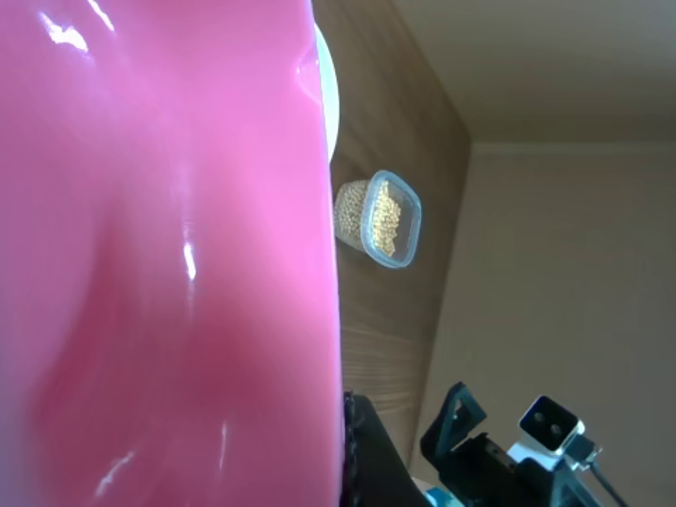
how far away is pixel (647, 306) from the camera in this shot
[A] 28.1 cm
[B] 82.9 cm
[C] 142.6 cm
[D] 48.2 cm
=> [B] 82.9 cm
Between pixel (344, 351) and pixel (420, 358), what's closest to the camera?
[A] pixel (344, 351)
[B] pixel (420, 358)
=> [A] pixel (344, 351)
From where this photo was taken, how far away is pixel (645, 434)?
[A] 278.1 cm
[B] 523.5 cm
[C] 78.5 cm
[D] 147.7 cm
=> [C] 78.5 cm
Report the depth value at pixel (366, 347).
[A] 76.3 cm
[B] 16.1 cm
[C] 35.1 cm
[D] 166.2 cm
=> [A] 76.3 cm
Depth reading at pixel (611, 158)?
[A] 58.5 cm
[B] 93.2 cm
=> [B] 93.2 cm
